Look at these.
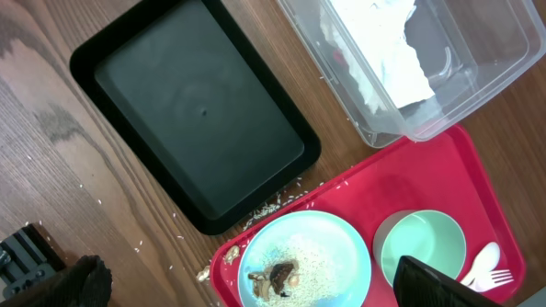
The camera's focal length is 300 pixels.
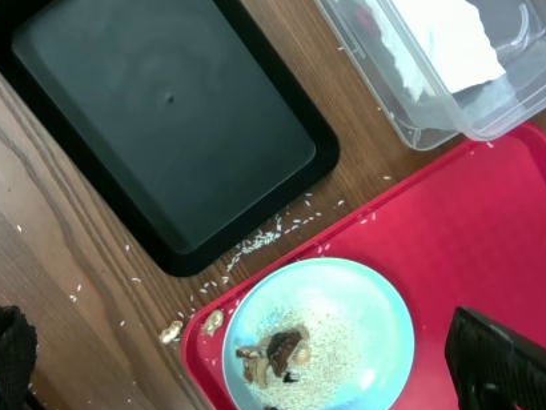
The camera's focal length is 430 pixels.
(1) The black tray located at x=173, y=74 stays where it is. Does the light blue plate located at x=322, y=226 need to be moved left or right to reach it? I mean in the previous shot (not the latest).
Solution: Left.
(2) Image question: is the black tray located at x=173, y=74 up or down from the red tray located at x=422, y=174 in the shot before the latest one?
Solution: Up.
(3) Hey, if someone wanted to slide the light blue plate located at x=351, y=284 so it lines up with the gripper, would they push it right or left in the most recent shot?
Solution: Left.
